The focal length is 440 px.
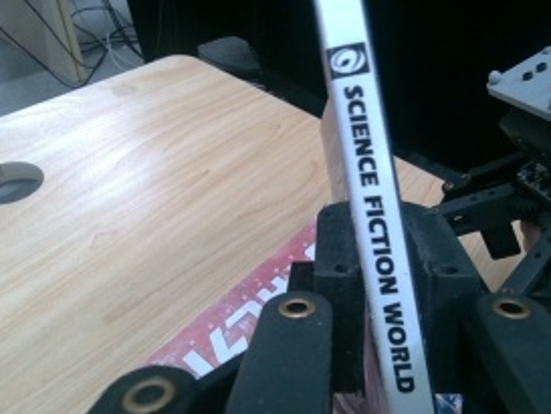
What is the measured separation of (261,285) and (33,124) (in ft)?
0.917

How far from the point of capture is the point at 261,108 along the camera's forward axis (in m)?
0.460

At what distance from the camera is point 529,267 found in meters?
0.179

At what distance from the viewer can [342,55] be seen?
0.066 metres

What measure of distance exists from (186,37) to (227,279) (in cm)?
129.1

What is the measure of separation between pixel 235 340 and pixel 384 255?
0.630 feet

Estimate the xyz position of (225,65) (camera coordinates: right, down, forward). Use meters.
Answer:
(-0.174, -0.506, 1.610)

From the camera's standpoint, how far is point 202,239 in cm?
32.7

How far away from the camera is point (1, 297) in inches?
11.27

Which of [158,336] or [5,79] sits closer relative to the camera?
[158,336]

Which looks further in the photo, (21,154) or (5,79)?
(5,79)

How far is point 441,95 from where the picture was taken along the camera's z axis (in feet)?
3.160

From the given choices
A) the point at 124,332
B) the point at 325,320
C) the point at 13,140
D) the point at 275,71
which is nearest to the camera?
the point at 325,320

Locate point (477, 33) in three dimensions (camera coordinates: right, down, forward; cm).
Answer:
(40.9, -35.3, 84.6)

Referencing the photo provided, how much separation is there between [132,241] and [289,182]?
5.23 inches

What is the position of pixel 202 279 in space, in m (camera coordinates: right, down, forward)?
(-0.047, 0.049, 0.301)

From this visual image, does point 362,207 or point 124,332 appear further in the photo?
point 124,332

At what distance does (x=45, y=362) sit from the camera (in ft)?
0.844

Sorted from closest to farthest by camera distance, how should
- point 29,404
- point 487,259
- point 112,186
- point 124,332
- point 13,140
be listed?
point 29,404 → point 124,332 → point 487,259 → point 112,186 → point 13,140

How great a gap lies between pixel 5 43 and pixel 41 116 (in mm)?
1625

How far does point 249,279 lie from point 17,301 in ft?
0.461

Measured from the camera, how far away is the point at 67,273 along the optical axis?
301mm

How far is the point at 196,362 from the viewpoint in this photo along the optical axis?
0.233m
